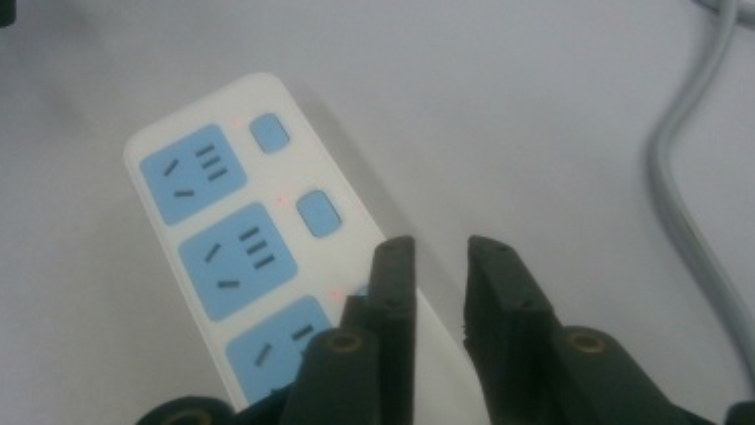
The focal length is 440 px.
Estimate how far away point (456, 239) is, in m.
0.18
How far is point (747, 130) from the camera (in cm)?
19.8
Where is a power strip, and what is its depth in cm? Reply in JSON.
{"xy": [270, 235], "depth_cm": 15.8}
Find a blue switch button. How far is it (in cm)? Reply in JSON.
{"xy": [318, 211], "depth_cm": 16.1}
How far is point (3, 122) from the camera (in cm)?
21.5
